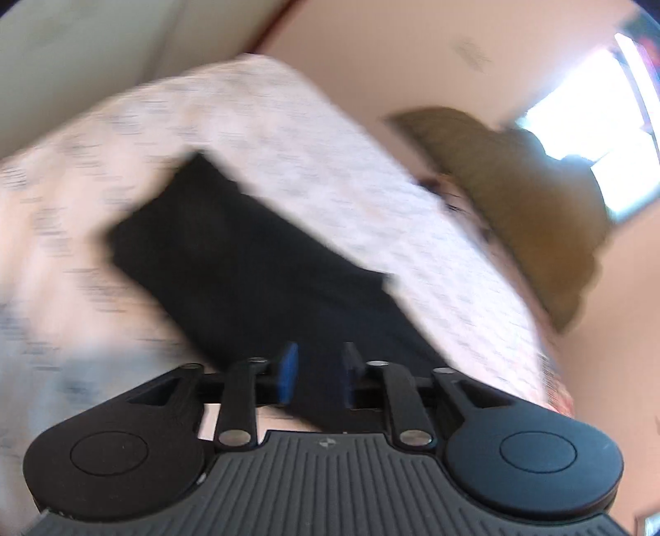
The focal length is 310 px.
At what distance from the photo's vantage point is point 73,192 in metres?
0.191

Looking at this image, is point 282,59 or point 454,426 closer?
point 454,426

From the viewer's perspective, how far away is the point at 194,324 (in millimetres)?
231

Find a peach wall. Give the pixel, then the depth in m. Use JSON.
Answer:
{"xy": [392, 54], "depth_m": 1.193}

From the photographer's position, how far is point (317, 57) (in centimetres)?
128.7

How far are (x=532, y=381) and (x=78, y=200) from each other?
1168mm

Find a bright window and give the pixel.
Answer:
(590, 111)

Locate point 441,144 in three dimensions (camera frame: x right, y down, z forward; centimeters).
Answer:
(59.5, -64.3, 138.7)

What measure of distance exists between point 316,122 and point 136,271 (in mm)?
502

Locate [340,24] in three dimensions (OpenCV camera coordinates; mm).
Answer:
(75, -1211, 1149)

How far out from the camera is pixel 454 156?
1.413m

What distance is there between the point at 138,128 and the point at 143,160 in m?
0.053

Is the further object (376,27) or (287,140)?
(376,27)

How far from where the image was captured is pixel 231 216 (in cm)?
30.5

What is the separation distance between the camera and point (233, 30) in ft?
3.271

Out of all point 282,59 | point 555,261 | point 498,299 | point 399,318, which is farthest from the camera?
point 555,261

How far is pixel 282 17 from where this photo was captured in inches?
45.70

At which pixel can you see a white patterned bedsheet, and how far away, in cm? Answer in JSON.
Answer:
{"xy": [289, 136], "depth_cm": 48.5}

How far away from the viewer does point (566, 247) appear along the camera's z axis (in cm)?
156.5

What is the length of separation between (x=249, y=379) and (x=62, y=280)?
0.192 metres
